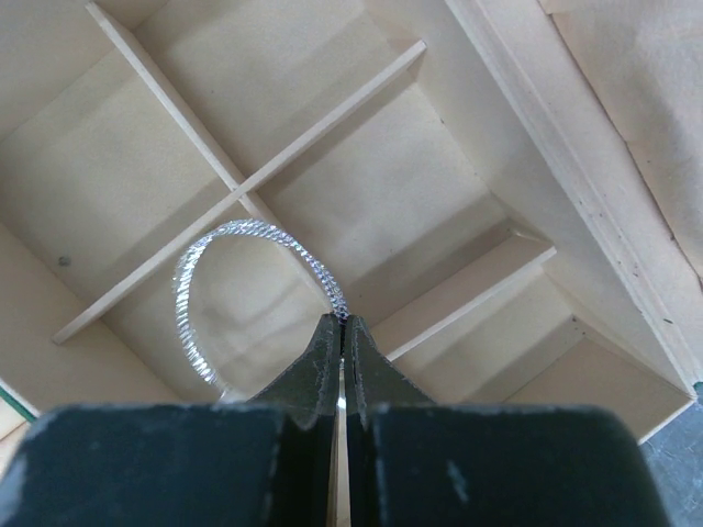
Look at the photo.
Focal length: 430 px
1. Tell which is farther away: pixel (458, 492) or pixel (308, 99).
pixel (308, 99)
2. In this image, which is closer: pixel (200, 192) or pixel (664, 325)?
pixel (664, 325)
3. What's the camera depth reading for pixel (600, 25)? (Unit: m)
0.106
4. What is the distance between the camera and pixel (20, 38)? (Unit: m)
0.118
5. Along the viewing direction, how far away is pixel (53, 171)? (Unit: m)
0.162
